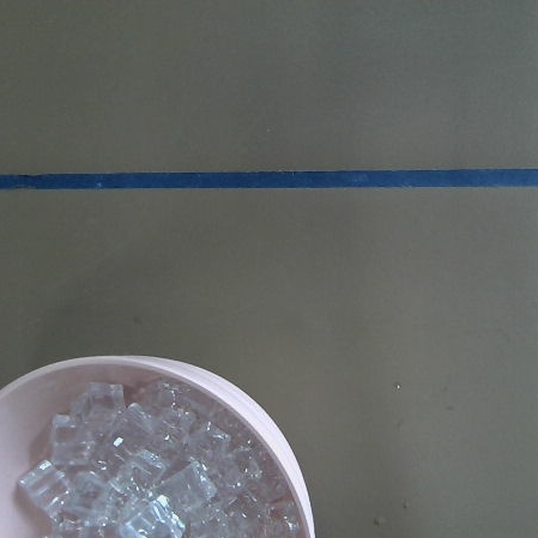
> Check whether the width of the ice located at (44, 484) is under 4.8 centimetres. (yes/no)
Yes.
